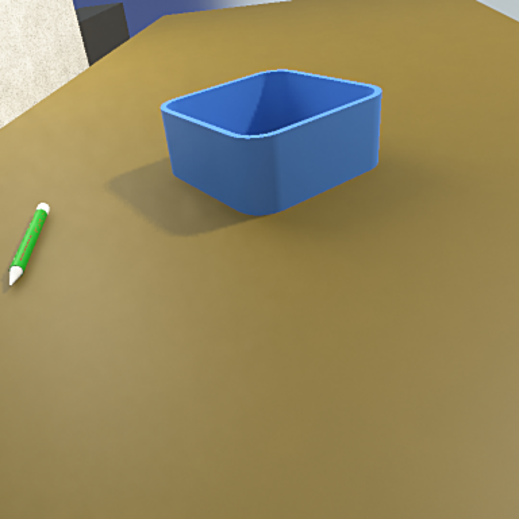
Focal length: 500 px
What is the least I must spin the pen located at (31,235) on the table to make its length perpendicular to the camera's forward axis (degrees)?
81°

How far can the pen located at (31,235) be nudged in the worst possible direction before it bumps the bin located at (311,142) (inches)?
5.0 inches

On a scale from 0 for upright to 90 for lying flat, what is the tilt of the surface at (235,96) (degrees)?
0°

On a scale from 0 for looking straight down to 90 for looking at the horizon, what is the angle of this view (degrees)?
56°

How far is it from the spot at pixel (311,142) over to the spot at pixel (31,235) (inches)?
9.7 inches

